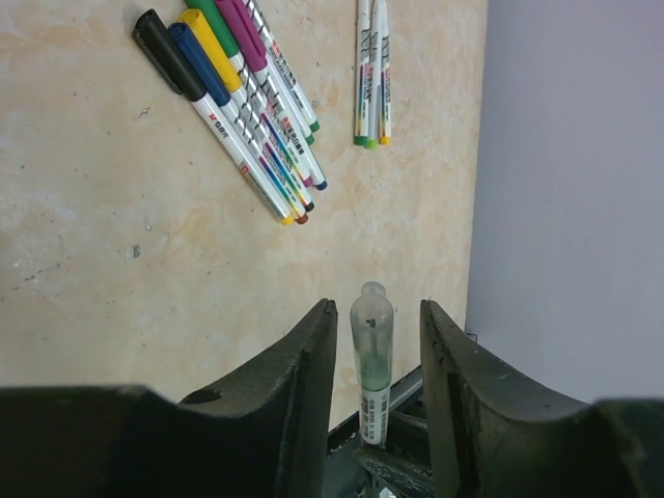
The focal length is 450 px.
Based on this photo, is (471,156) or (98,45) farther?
(471,156)

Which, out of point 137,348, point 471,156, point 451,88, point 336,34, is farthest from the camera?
point 471,156

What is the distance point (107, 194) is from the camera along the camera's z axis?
0.671 feet

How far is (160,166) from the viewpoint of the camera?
8.84 inches

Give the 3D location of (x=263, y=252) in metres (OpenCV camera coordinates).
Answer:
(-0.043, 0.002, 0.293)

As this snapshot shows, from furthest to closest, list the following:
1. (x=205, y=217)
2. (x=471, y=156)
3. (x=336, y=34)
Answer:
(x=471, y=156) > (x=336, y=34) > (x=205, y=217)

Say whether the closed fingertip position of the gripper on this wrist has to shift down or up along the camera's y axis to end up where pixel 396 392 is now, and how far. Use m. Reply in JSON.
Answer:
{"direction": "down", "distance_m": 0.142}

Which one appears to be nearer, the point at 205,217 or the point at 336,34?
the point at 205,217

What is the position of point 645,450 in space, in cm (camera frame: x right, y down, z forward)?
(2.2, 1.4, 2.9)

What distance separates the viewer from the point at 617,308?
0.65 m

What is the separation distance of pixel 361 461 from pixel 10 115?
0.19m

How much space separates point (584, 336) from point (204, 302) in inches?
25.55

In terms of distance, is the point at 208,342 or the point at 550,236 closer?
the point at 208,342

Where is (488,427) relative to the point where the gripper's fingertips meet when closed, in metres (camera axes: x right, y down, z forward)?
(0.003, 0.002, -0.097)

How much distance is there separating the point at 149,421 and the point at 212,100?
0.735 feet

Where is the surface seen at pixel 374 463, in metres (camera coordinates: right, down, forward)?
(0.018, 0.089, 0.184)

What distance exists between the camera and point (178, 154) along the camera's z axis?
23.3 cm

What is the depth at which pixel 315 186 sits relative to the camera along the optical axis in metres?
0.33

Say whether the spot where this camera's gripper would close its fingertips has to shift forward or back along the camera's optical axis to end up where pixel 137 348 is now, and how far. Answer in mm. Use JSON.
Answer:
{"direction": "forward", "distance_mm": 76}

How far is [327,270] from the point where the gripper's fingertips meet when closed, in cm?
21.2

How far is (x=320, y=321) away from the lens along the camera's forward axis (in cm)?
11.8

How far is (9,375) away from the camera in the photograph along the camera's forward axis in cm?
18.0

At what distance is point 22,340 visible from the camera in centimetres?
18.3

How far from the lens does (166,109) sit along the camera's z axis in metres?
0.22

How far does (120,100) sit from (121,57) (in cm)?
1.8

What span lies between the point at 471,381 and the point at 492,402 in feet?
0.04

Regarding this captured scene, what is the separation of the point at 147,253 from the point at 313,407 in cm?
16.2
